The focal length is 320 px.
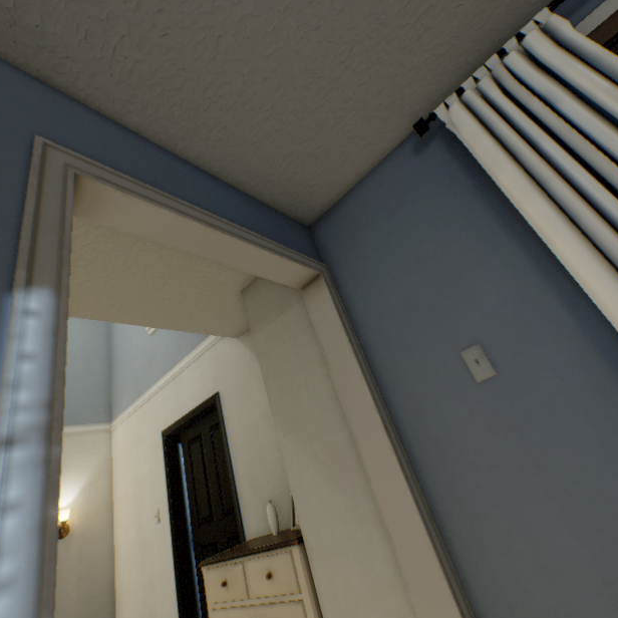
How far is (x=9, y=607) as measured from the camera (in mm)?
421

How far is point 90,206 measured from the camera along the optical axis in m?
0.99

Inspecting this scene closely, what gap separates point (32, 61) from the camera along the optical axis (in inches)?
38.3

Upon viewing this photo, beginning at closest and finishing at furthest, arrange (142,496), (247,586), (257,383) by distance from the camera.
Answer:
(247,586), (257,383), (142,496)

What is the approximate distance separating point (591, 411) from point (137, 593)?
4383 millimetres

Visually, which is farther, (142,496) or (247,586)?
(142,496)

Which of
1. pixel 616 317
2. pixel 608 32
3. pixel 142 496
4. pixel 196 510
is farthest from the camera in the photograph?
pixel 142 496

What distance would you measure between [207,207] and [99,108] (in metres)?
0.47

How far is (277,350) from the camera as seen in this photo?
1971mm

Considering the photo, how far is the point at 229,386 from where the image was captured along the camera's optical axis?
2890 mm

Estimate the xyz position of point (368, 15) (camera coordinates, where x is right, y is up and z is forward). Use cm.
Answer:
(21, 103, 114)

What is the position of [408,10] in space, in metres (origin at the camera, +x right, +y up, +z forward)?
(0.36, 1.07, 1.17)

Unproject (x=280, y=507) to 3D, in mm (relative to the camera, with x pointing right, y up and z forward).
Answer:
(-206, -1411, 2270)

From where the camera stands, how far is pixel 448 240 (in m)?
1.40

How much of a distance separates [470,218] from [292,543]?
176cm

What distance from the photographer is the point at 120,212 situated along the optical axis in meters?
1.04

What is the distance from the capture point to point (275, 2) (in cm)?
103

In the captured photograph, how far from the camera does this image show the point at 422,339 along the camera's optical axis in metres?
1.39

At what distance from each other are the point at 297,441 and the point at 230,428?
1.25 meters

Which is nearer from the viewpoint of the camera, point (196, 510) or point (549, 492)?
point (549, 492)

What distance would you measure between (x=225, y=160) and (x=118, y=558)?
4.59 metres

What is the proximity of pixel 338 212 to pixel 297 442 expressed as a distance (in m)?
1.31

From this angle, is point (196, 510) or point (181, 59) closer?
point (181, 59)
